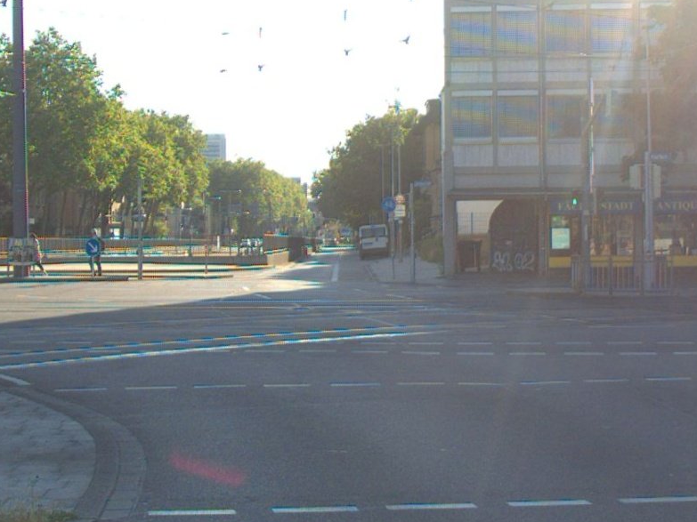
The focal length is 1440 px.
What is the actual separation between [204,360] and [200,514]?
386 inches

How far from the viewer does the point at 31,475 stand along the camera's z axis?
917 cm

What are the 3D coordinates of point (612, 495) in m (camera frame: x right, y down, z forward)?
(1.56, 1.33, 8.51)

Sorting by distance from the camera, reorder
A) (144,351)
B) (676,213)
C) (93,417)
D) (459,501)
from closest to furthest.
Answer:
(459,501) < (93,417) < (144,351) < (676,213)

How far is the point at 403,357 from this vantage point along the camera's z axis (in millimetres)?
17959

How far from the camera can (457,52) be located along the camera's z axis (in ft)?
181

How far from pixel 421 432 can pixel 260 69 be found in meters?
23.9

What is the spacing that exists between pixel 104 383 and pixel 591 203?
132 feet

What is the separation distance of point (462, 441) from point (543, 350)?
821 centimetres

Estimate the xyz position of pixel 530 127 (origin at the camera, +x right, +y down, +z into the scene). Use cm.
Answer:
(697, -488, 5495)

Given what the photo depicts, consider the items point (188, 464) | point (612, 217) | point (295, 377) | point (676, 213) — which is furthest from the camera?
point (676, 213)

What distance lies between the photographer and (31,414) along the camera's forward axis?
40.4ft

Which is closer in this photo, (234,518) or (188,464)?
(234,518)

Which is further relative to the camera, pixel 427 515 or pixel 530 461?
pixel 530 461

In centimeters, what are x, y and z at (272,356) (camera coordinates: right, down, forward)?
(-96, 114, 1813)

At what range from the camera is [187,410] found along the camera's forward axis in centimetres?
1259

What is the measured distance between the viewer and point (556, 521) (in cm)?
781

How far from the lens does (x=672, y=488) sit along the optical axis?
887cm

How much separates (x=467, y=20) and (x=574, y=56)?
4.33m

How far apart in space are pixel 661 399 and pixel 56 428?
5719mm

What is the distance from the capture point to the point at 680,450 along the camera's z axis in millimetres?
10431

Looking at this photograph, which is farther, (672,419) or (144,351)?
(144,351)

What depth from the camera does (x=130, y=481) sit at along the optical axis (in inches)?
352
